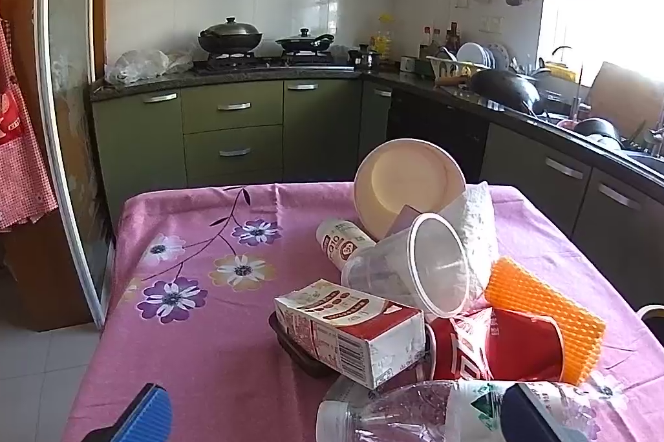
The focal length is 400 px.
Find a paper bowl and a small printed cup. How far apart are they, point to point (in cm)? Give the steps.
Paper bowl: at (406, 184), depth ≈ 43.0 cm
Small printed cup: at (342, 242), depth ≈ 40.3 cm
Difference in the image plane ≈ 10.0 cm
Depth difference = 43.0 - 40.3 = 2.7 cm
Total distance = √(difference in the image plane² + depth difference²) = √(10.0² + 2.7²) = 10.4 cm
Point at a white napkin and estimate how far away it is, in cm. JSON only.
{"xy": [478, 223], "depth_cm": 33.9}
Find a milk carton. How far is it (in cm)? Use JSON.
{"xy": [348, 336], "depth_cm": 24.2}
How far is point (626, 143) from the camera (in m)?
0.980
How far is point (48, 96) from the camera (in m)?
0.826
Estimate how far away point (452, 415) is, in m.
0.218
